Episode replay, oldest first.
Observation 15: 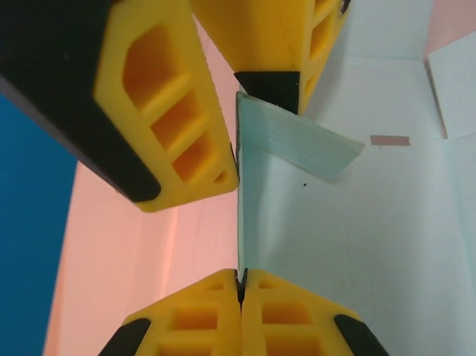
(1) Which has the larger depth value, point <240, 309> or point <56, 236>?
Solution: Between point <240, 309> and point <56, 236>, the more distant from the lens is point <56, 236>.
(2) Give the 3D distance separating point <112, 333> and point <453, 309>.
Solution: The vector from point <112, 333> to point <453, 309> has a length of 40.3 cm.
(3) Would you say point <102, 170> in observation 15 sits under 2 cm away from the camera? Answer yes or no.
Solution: no
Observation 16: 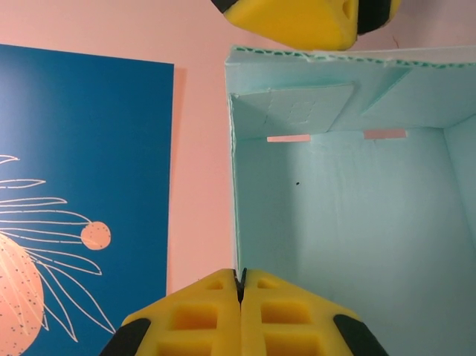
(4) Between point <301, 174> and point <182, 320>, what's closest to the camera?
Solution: From the camera's viewpoint, the closer of point <301, 174> and point <182, 320> is point <182, 320>.
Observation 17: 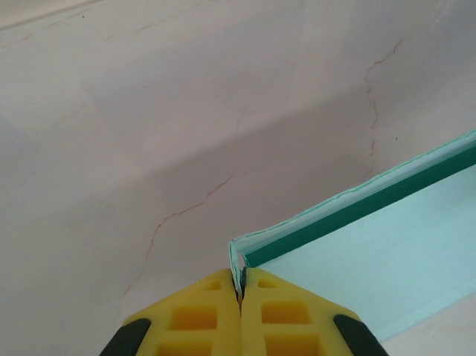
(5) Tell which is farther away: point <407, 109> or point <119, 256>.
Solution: Comparing point <119, 256> and point <407, 109>, the more distant object is point <407, 109>.
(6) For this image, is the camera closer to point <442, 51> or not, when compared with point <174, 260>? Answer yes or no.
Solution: no
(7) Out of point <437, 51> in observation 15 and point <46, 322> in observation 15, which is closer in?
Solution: Of point <437, 51> in observation 15 and point <46, 322> in observation 15, the camera is closer to point <437, 51> in observation 15.
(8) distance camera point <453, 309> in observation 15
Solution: Point <453, 309> in observation 15 has a depth from the camera of 13.1 cm.
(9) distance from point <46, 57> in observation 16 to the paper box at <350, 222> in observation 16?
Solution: A straight line from point <46, 57> in observation 16 to the paper box at <350, 222> in observation 16 would be 40.9 cm long.
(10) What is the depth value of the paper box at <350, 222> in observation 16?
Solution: The paper box at <350, 222> in observation 16 sits 12.1 cm from the camera.
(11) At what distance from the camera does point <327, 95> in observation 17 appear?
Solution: Point <327, 95> in observation 17 appears at a camera distance of 27.2 cm.
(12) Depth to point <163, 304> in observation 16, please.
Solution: Looking through the camera, point <163, 304> in observation 16 is about 6.9 cm away.
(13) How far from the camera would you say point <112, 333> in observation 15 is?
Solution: The camera's distance to point <112, 333> in observation 15 comes out to 39.2 cm.
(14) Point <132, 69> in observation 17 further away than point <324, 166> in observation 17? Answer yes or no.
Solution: yes
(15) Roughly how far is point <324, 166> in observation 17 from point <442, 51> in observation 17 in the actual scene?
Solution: The actual distance between point <324, 166> in observation 17 and point <442, 51> in observation 17 is close to 18.7 cm.
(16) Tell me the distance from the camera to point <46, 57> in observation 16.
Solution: Point <46, 57> in observation 16 lies at roughly 36.0 cm from the camera.
